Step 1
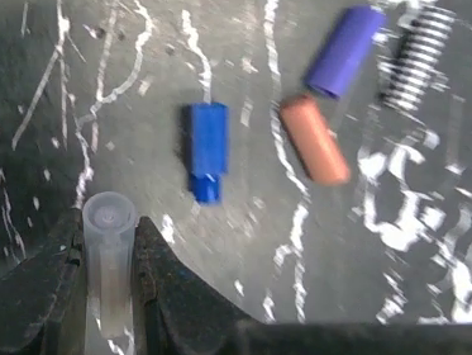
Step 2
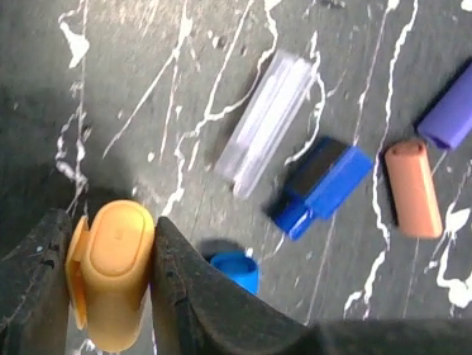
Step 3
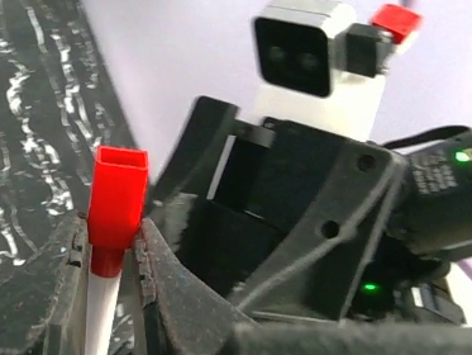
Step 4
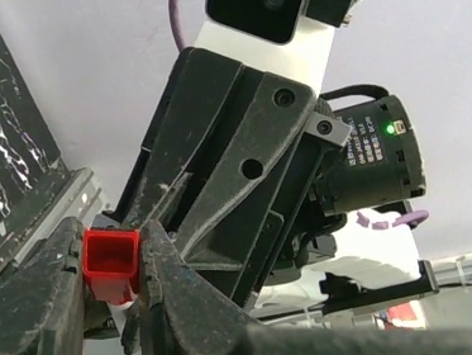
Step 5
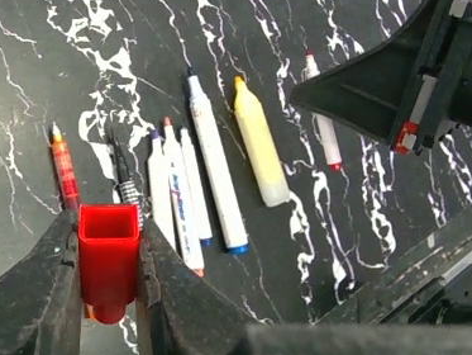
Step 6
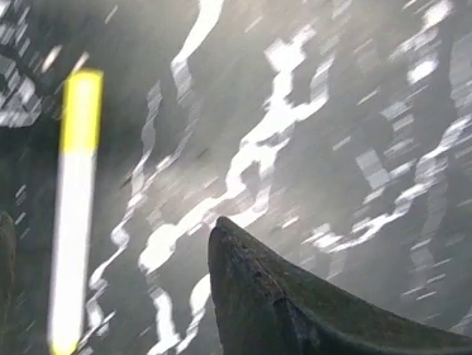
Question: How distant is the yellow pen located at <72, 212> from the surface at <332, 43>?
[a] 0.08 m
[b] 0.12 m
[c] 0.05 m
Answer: b

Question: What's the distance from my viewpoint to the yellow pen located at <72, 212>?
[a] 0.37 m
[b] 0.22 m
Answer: b

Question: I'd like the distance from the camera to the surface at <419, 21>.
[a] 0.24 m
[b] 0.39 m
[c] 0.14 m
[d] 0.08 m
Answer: a

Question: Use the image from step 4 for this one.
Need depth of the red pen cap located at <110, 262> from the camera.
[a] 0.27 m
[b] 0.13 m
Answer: b

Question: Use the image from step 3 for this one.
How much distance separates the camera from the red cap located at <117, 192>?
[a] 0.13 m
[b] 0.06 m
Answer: a

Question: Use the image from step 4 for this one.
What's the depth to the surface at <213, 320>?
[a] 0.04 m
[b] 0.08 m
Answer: b

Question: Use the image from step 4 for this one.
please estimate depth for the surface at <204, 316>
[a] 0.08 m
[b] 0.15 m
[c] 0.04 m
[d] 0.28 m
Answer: a

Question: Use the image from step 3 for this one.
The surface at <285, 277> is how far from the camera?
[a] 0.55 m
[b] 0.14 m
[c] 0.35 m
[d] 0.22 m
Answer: d

